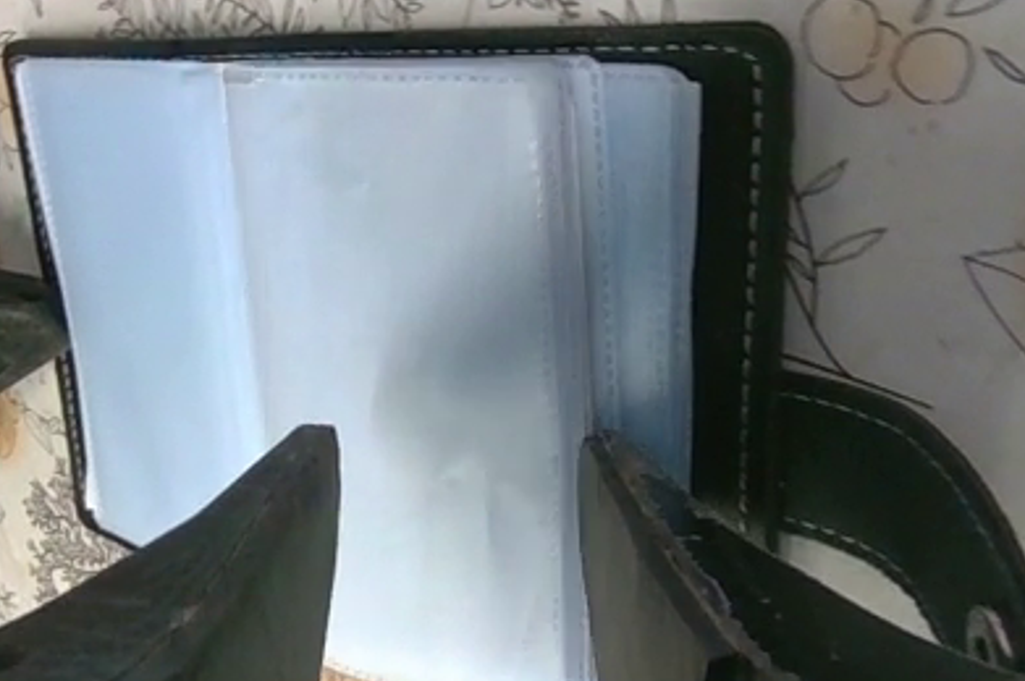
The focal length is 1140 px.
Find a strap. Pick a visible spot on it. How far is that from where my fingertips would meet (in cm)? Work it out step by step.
Where the fingertips would meet: pixel (458, 453), depth ≈ 14.9 cm
Strap: pixel (882, 491), depth ≈ 13.4 cm
Ahead = object depth − fingertip depth = 13.4 − 14.9 = -1.5 cm
Right of the fingertips ≈ 5.0 cm
Down from the fingertips ≈ 0.3 cm
Distance = √(ahead² + right² + down²) = √((-1.5)² + 5.0² + 0.3²) = 5.2 cm
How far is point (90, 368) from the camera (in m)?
0.222
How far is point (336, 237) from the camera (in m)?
0.168
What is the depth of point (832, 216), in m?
0.131
